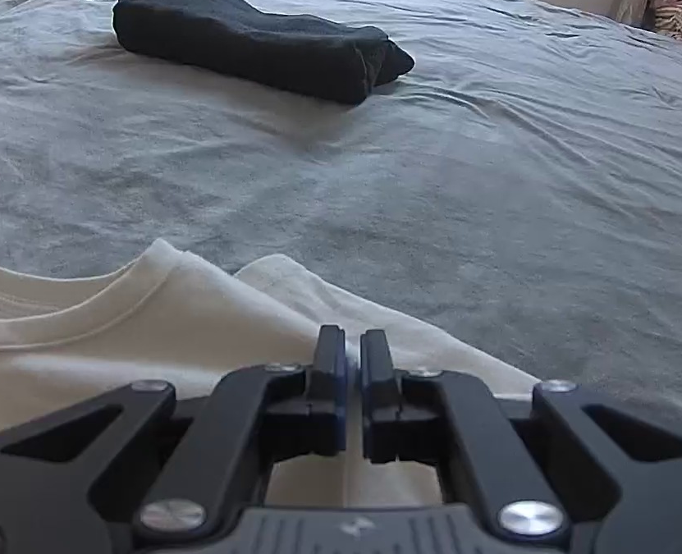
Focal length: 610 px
1. How far away from the viewer does point (520, 258) sit?
36.5 centimetres
2. How far away from the viewer does point (119, 130) sit?
41.1 centimetres
3. How far away from the viewer does point (630, 347) sit?
30.7 centimetres
4. How far away from the viewer does point (659, 334) sit?
32.0 centimetres
5. How far away from the viewer does point (489, 300) sit?
32.5 centimetres
